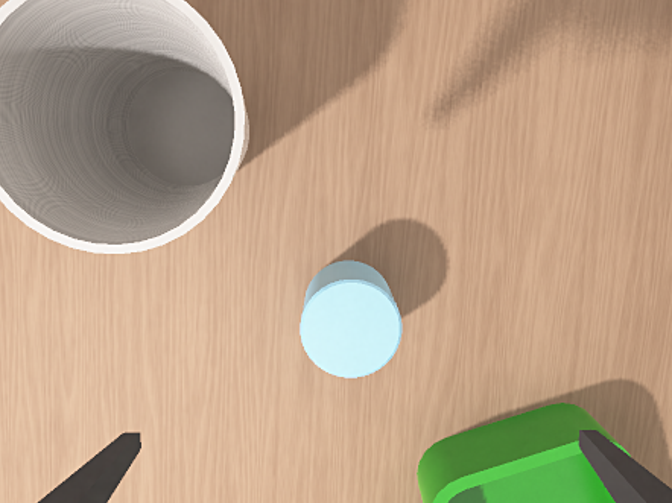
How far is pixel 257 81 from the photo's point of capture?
11.70 inches

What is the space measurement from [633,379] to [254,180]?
22.2 centimetres

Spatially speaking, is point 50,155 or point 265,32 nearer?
point 50,155

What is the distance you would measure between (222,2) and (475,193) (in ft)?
0.494

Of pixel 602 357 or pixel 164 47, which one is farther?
pixel 602 357

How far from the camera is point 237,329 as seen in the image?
31.6cm

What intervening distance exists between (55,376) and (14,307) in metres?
0.040

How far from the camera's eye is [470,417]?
0.325 metres

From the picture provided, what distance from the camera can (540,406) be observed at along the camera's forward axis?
1.064 ft

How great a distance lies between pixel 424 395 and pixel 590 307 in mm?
97

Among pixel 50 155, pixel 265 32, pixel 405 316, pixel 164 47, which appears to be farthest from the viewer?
pixel 405 316

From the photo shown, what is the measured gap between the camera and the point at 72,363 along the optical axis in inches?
12.54

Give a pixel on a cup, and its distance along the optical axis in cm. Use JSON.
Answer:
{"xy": [104, 111], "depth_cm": 27.1}

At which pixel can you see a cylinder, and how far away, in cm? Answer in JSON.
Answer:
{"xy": [350, 319], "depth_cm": 26.6}

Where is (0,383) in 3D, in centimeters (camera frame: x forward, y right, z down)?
(32.0, -17.1, 6.8)

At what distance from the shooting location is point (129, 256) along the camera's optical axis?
1.017 ft

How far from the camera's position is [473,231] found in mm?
309

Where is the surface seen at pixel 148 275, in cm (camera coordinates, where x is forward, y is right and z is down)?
(31.2, -9.4, 1.2)

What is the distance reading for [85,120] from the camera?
0.844 feet
